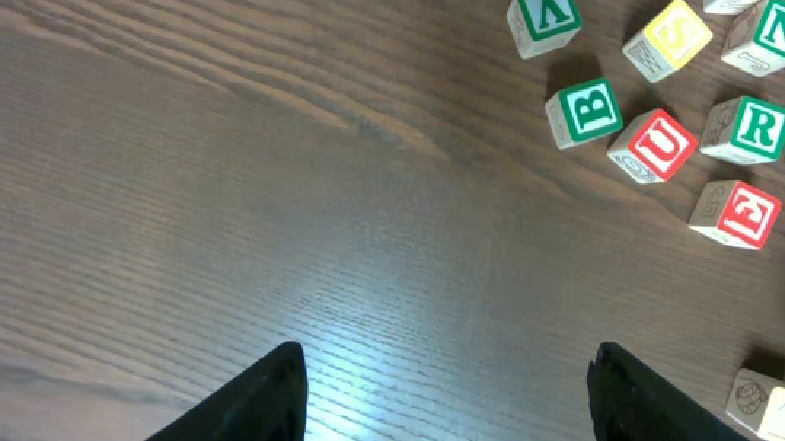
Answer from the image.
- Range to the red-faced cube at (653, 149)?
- 25.9 cm, roughly.
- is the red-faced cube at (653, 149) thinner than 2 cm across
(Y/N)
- N
